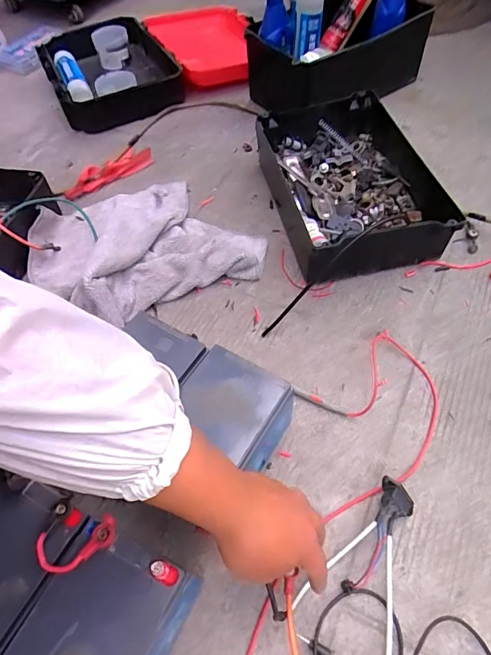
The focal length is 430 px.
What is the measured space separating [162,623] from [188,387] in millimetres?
200

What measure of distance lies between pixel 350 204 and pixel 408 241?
0.441 feet

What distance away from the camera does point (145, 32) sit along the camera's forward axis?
1170 mm

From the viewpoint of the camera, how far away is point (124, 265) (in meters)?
0.615

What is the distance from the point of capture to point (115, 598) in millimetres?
344

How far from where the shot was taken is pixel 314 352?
57.5 cm

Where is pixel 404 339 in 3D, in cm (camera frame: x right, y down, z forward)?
(21.3, 1.6, 57.7)

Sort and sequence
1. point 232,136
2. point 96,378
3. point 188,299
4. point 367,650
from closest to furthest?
point 96,378, point 367,650, point 188,299, point 232,136

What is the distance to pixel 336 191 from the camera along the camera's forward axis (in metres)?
0.713

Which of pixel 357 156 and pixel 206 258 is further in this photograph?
pixel 357 156

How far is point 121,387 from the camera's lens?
0.752ft

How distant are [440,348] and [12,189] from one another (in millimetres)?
734

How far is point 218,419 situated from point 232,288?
10.30 inches

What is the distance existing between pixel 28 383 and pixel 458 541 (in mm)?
444

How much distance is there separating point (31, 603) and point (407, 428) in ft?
1.346

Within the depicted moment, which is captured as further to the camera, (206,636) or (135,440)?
(206,636)

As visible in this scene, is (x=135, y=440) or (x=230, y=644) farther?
(x=230, y=644)

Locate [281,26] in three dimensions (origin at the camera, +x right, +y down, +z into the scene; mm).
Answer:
(70, -580, 832)

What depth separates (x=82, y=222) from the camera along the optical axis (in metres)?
0.737

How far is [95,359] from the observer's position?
0.225m

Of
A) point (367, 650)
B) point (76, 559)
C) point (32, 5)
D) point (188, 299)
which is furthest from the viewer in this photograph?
point (32, 5)

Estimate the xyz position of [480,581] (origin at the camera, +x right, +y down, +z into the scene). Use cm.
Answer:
(22.9, 24.8, 42.0)

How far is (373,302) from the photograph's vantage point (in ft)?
2.007
